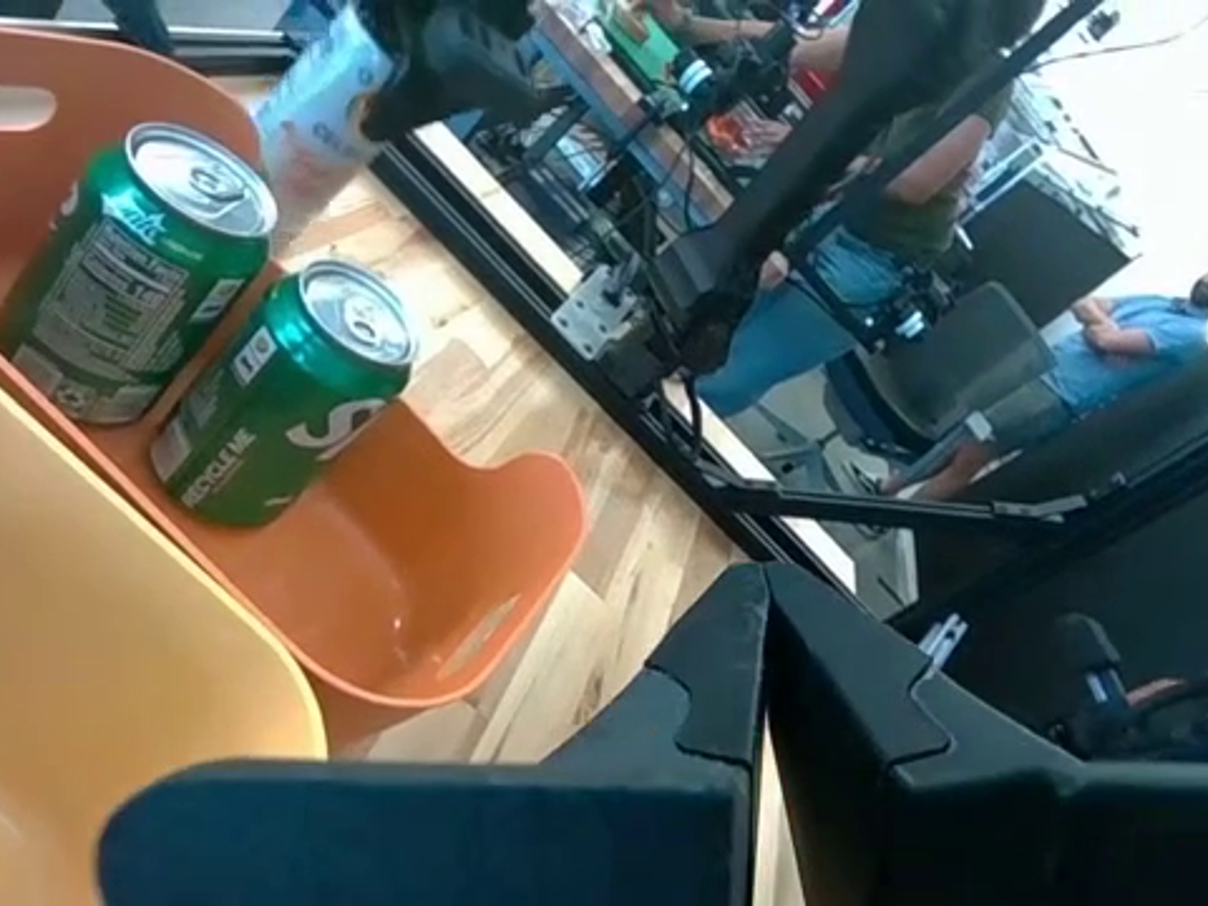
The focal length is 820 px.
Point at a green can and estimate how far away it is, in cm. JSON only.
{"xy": [293, 391], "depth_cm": 31.6}
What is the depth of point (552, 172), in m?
2.511
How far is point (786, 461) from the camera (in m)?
3.311
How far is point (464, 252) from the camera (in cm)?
68.7
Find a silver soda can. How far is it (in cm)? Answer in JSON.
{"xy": [320, 149], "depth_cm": 42.9}
